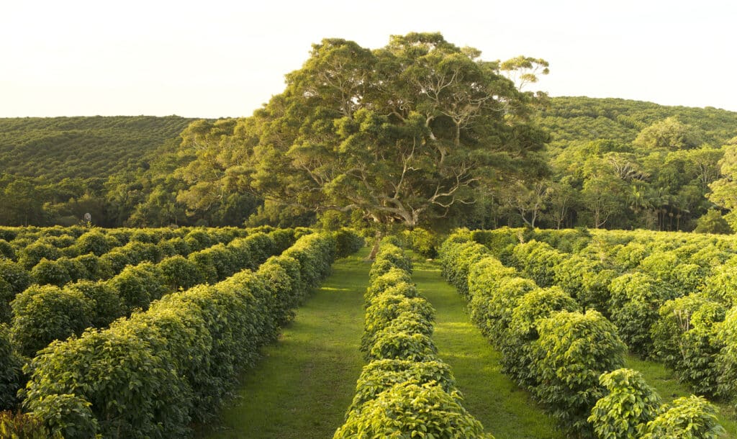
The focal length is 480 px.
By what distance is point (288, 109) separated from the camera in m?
29.8

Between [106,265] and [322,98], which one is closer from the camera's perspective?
[106,265]

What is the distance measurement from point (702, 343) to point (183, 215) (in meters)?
62.7

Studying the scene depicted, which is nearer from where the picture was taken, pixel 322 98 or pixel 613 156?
pixel 322 98

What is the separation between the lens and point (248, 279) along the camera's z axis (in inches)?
448

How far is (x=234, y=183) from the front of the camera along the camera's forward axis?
108 ft

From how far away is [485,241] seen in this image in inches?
1399

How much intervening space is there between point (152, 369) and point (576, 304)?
303 inches

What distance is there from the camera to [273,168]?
31078 mm

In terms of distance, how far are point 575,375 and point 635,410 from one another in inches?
56.0

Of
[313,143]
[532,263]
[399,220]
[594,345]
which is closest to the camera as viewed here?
[594,345]

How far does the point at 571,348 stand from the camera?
7.29 m

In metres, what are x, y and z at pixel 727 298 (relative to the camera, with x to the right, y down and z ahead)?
(8.35, 1.83, 11.27)

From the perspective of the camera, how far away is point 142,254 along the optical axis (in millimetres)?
19828

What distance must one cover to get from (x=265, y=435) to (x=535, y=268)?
532 inches

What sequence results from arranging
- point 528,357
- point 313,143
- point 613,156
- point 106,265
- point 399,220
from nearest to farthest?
point 528,357 < point 106,265 < point 313,143 < point 399,220 < point 613,156

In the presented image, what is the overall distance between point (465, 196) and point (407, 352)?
76.3ft

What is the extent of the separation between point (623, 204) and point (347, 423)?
240 ft

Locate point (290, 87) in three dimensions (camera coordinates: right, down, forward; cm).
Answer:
(-505, -854, 3130)

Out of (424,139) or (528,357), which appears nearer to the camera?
(528,357)

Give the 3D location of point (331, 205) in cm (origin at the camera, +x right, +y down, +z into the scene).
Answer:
(-256, -97, 3338)

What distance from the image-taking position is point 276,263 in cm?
1511

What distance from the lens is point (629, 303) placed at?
37.4ft
